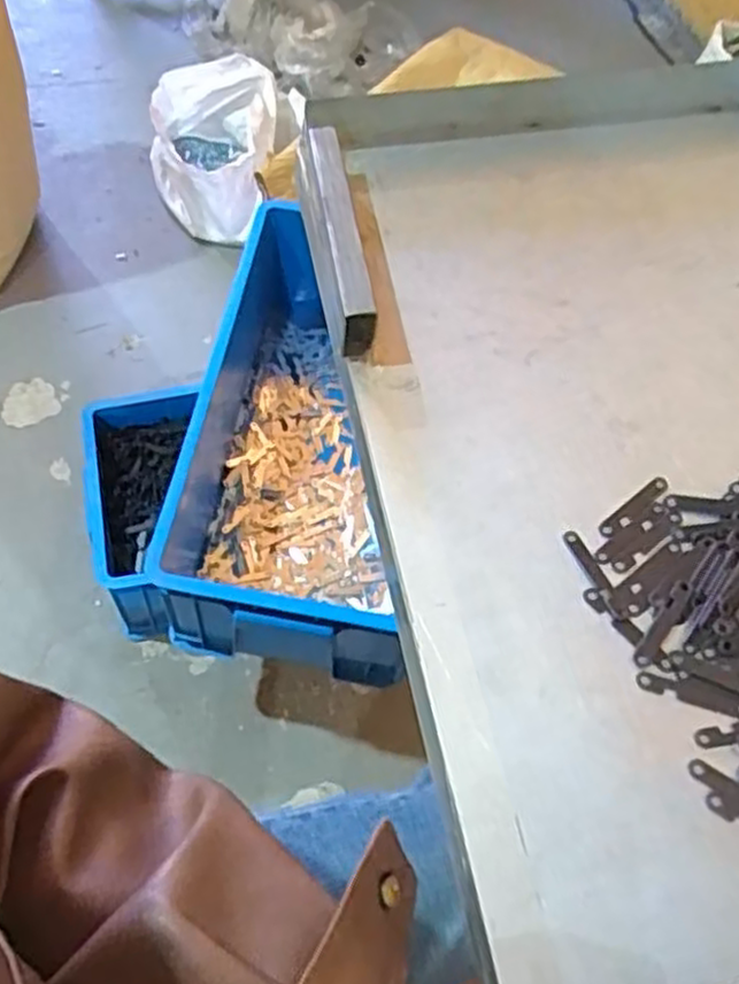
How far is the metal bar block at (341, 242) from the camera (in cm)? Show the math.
Opposite edges: (324, 126), (363, 356)
True size ≈ 14.9 cm
Apparent size = sqrt((363 - 324)^2 + (356 - 126)^2) = 233 px
Focal length ≈ 820 px
Distance from the camera = focal length * true size / apparent size = 820 * 14.9 / 233 = 52.4 cm
